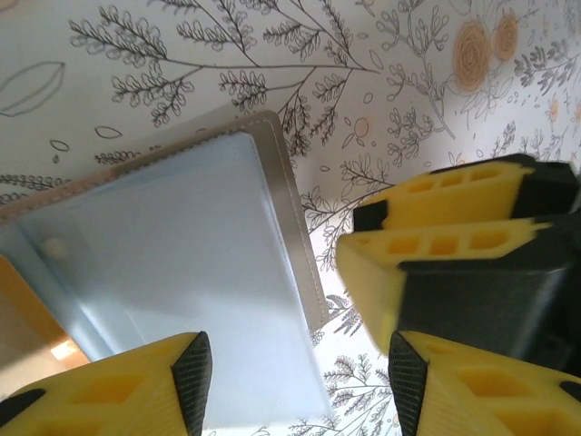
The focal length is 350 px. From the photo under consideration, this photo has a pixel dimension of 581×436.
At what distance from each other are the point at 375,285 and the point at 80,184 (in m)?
0.093

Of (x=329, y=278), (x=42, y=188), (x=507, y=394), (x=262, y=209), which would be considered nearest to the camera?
(x=507, y=394)

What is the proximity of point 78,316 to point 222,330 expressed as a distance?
52 millimetres

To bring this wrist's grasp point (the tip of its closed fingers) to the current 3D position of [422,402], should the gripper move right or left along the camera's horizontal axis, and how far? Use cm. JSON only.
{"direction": "right", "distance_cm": 2.5}

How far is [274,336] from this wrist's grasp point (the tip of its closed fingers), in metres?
0.066

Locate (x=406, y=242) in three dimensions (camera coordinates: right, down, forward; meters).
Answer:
(0.036, 0.007, 0.112)

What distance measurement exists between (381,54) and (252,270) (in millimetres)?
114

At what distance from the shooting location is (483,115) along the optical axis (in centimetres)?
22.6

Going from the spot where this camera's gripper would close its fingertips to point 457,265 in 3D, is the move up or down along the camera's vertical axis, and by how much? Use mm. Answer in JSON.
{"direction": "up", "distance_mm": 22}

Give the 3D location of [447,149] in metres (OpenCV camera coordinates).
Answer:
(0.091, -0.041, 0.210)

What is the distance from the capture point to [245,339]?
14.7cm

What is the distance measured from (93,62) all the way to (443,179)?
0.126m

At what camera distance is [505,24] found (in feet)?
0.715

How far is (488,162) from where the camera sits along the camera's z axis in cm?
13.8

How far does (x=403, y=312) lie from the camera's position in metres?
0.101

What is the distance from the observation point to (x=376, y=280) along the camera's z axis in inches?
4.16

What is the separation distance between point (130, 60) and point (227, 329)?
0.100 metres

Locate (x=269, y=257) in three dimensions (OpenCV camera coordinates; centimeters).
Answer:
(-1.0, 1.6, 14.2)

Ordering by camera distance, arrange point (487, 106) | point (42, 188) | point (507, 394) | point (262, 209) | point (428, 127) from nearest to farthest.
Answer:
1. point (507, 394)
2. point (42, 188)
3. point (262, 209)
4. point (428, 127)
5. point (487, 106)

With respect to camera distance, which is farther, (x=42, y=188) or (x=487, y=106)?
(x=487, y=106)

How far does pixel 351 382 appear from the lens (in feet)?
0.672

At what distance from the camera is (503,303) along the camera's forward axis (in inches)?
3.38

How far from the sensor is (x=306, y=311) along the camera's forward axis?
17.0 centimetres

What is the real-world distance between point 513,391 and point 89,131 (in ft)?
0.398

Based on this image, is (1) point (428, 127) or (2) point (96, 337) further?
(1) point (428, 127)

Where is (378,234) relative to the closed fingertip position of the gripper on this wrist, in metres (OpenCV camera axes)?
(0.027, -0.029, 0.027)
